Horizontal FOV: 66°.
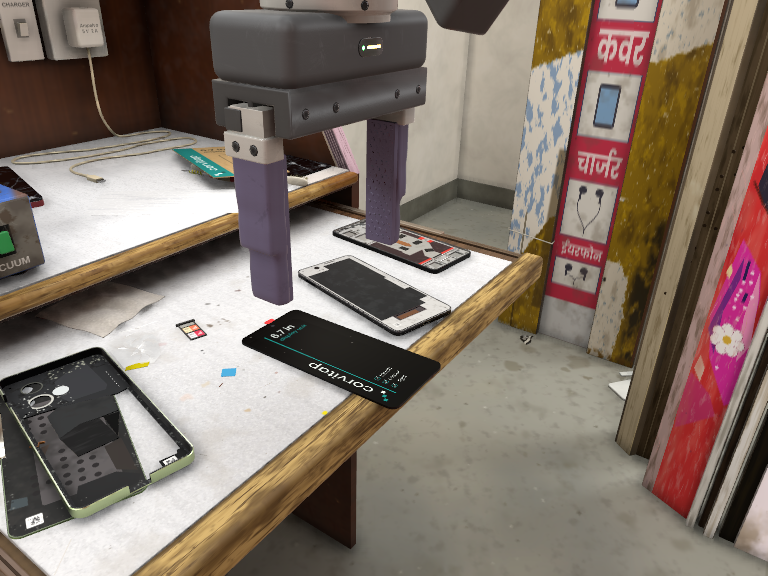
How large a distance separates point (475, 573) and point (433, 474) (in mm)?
262

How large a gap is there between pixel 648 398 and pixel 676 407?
0.132m

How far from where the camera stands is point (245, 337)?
515 millimetres

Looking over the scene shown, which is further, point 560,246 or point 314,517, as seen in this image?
point 560,246

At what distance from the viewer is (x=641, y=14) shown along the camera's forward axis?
1.443 meters

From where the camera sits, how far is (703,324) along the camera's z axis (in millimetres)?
1132

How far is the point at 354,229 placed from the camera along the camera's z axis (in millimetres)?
742

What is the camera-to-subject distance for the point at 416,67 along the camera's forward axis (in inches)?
12.46

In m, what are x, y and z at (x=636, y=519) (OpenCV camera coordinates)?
(0.535, 0.491, 1.263)

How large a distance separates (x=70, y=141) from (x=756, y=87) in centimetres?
114.0

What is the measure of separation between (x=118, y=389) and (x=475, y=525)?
38.41 inches

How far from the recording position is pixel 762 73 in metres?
1.026

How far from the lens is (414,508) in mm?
1273

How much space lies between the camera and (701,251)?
1.186 metres

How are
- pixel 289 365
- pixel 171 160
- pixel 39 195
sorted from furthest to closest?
pixel 171 160
pixel 39 195
pixel 289 365

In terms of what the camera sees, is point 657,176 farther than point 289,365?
Yes

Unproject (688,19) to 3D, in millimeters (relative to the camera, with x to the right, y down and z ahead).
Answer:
(699, -616, 1367)

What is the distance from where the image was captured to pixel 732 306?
3.531ft

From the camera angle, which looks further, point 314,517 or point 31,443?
point 314,517

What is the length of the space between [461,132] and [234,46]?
2.869m

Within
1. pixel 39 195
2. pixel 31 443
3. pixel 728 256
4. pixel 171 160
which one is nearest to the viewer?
pixel 31 443

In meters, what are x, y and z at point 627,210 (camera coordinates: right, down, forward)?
(0.655, -0.208, 1.601)

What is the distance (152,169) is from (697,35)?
4.101 feet
